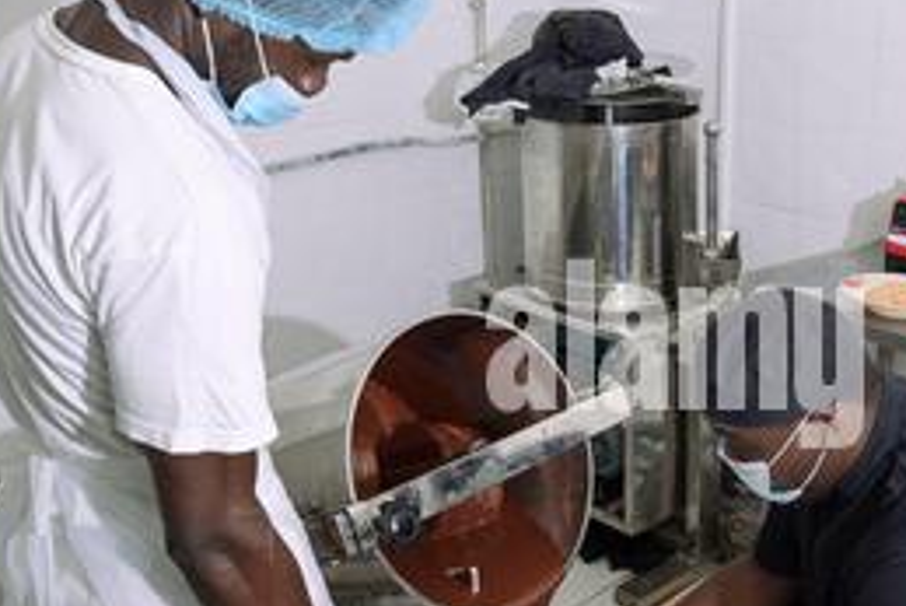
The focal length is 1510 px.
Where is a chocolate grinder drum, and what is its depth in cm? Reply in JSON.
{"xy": [449, 450], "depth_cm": 204.2}
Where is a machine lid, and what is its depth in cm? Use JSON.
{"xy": [620, 106], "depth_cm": 259.8}
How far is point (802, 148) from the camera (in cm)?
286.6
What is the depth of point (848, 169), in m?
2.809
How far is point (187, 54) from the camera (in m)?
1.541
